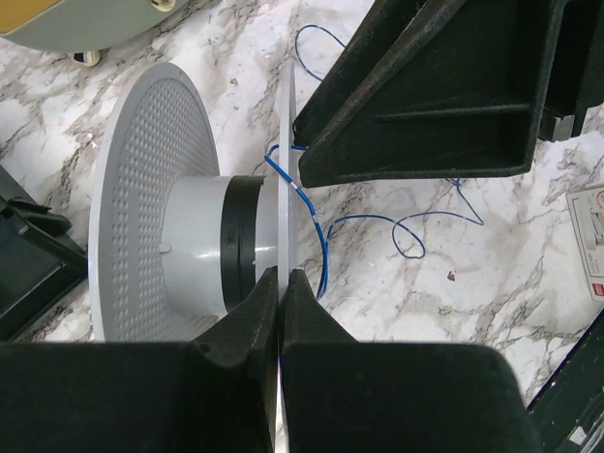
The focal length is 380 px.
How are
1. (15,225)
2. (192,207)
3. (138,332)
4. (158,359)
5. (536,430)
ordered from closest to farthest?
(158,359) < (138,332) < (192,207) < (15,225) < (536,430)

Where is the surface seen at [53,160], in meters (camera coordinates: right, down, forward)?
(-0.222, -0.059, 0.337)

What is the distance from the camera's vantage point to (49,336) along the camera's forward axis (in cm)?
32.7

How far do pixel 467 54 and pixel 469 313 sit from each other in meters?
0.300

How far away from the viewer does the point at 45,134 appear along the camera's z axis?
13.30 inches

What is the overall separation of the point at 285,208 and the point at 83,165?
29.0 centimetres

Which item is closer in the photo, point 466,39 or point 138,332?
point 466,39

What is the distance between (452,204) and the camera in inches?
14.50

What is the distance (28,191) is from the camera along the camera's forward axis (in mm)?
333

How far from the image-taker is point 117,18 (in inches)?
11.65

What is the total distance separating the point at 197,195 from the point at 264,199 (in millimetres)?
34

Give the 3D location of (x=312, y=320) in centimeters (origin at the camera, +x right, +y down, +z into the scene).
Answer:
(0.2, 2.3, 9.1)

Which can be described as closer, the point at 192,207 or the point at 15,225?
the point at 192,207

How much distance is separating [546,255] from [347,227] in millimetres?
203

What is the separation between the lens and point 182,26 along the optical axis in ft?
1.168

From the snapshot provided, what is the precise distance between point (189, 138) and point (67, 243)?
18.2 centimetres

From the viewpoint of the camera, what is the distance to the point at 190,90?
0.210m

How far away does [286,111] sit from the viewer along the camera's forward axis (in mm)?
142

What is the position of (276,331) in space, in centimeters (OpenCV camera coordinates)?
(-0.6, 2.4, 8.6)

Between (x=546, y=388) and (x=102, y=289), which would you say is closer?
(x=102, y=289)

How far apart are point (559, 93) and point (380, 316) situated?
261mm

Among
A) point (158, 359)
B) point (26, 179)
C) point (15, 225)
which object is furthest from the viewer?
point (26, 179)

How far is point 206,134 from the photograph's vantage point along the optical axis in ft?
0.786
